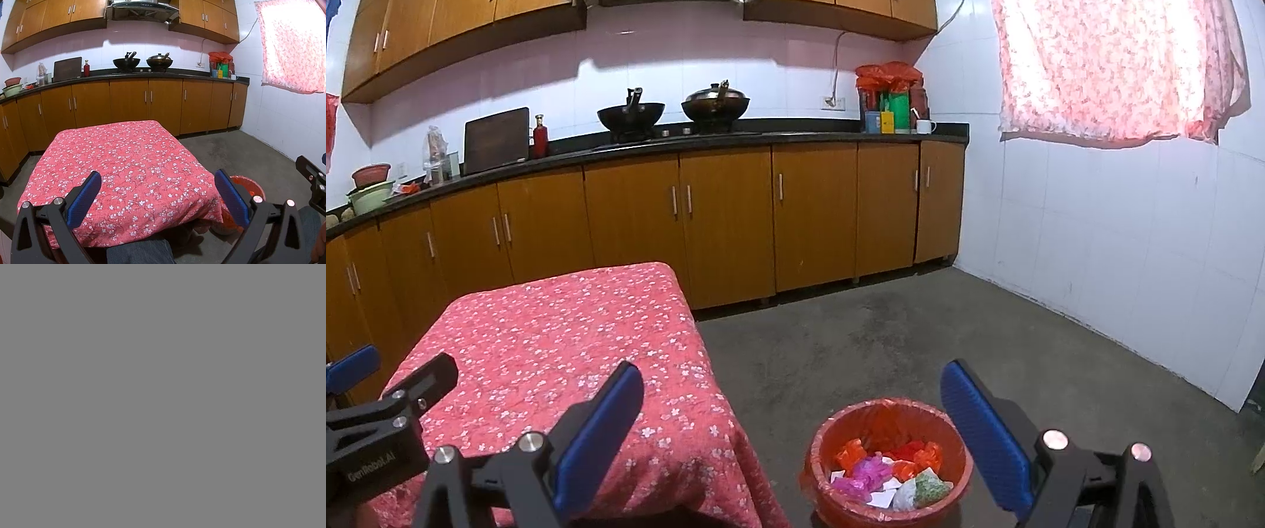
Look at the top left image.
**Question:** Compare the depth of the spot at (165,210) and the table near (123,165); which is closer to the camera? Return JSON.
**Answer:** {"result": "spot at (165,210)"}

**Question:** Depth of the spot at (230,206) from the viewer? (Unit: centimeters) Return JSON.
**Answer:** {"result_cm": 8.4}

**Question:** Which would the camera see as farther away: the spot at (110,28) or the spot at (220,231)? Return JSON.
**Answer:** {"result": "spot at (110,28)"}

